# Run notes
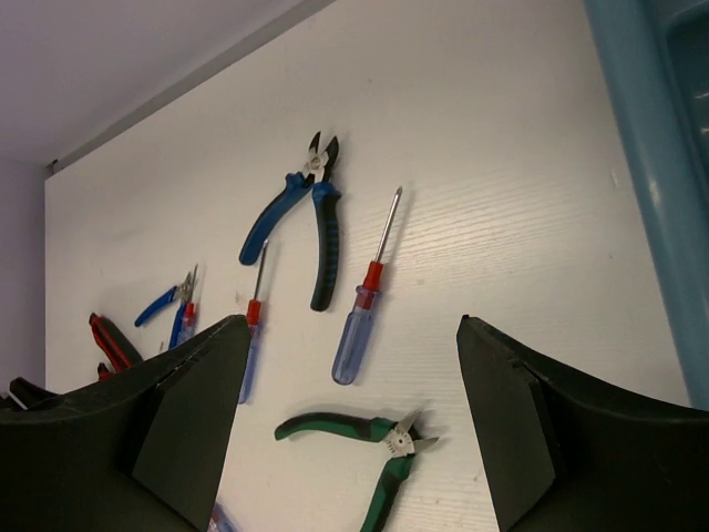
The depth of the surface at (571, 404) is 7.3 cm.
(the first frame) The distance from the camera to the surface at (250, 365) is 42.0 cm.
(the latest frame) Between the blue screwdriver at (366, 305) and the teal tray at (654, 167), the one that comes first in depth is the teal tray.
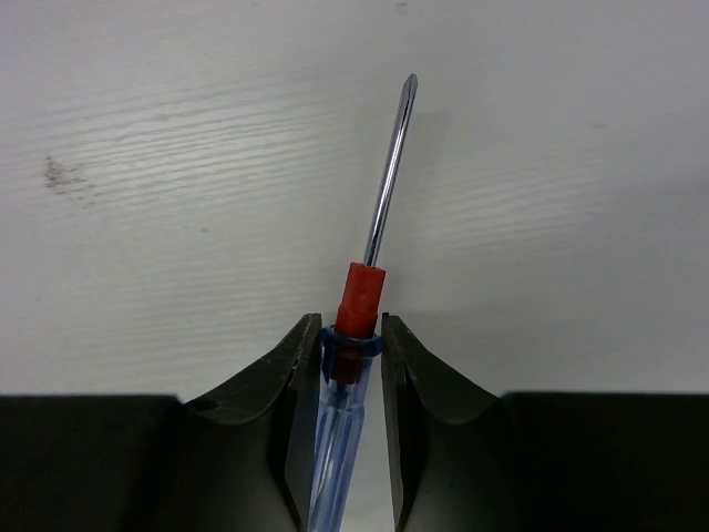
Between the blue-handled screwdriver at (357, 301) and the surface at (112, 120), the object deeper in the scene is the surface at (112, 120).
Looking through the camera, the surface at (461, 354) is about 17.2 cm away.
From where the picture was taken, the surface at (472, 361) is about 17.2 cm away.
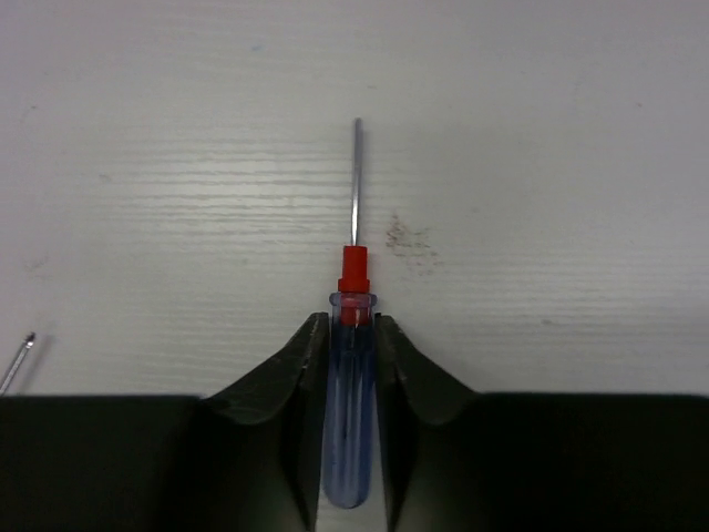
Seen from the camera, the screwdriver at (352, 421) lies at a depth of 14.3 cm.
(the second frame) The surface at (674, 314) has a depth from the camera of 17.1 cm.
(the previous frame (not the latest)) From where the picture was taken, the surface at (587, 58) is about 16.2 cm away.
